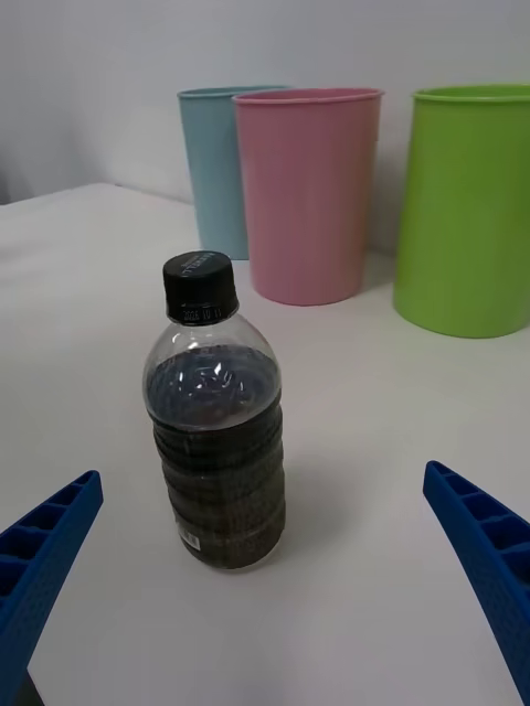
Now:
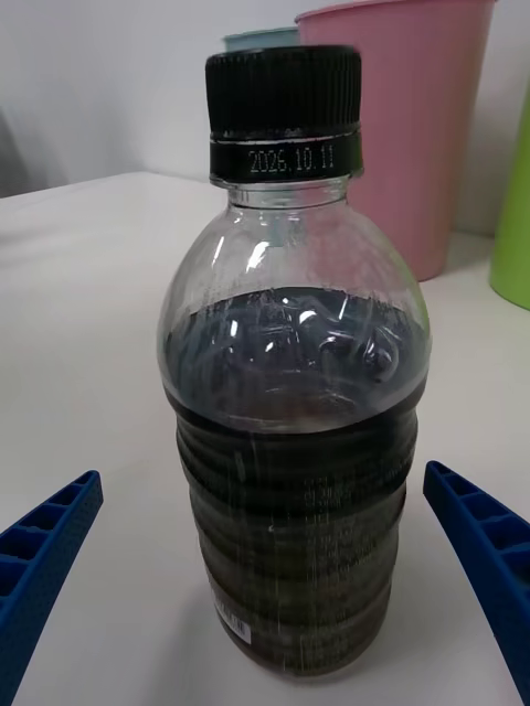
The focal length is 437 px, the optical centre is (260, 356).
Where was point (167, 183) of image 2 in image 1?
[128, 197]
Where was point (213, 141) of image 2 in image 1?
[167, 300]
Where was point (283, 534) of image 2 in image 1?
[209, 480]
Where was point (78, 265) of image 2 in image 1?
[56, 286]
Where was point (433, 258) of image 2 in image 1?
[348, 281]
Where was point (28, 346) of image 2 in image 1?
[24, 364]
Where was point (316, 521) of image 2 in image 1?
[225, 472]
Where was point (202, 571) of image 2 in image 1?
[171, 518]
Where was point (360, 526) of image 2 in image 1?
[249, 475]
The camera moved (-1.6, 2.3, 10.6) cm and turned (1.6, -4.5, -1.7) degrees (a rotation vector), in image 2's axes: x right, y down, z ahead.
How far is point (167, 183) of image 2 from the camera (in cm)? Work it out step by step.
Match in image 1: (128, 197)
Lens distortion: small
With the camera's turn undone = (128, 197) rotated by (-1.6, 4.5, 1.7) degrees = (170, 210)
Disparity in y = 210 − 183 = 27 px
Pixels from centre = 210 − 356 = -146 px
Depth = (focal length × move down − pixels from centre × move ahead) ÷ disparity = (437 × 2.3 − (-146) × 10.6) ÷ 27 = (1005.1 − (-1547.6)) ÷ 27 = 2552.7 ÷ 27 = 94.5 cm
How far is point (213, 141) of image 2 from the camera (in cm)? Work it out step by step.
Match in image 1: (167, 300)
Lens distortion: small
With the camera's turn undone = (167, 300) rotated by (-1.6, 4.5, 1.7) degrees = (204, 311)
Disparity in y = 311 − 141 = 170 px
Pixels from centre = 311 − 356 = -45 px
Depth = (focal length × move down − pixels from centre × move ahead) ÷ disparity = (437 × 2.3 − (-45) × 10.6) ÷ 170 = (1005.1 − (-477)) ÷ 170 = 1482.1 ÷ 170 = 8.7 cm
